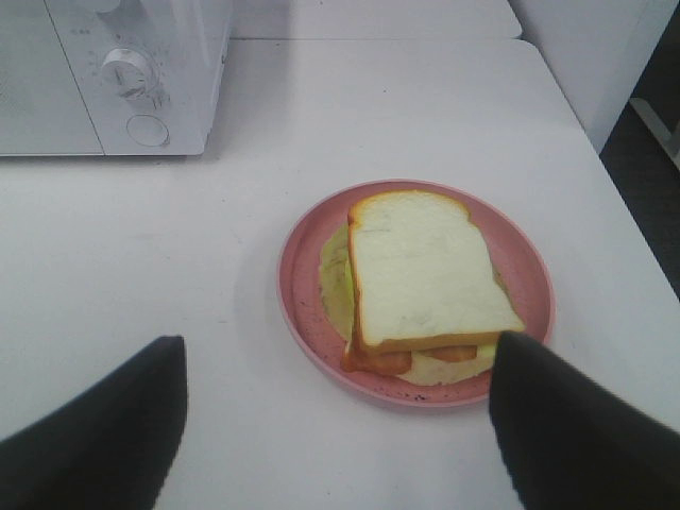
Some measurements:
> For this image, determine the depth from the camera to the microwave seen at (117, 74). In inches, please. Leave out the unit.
16.8
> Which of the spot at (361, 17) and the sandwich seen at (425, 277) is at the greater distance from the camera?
spot at (361, 17)
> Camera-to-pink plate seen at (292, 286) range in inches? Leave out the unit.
16.3
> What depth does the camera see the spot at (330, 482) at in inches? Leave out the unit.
13.1
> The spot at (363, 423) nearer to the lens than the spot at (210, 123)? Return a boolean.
true
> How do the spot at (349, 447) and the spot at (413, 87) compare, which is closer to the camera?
spot at (349, 447)
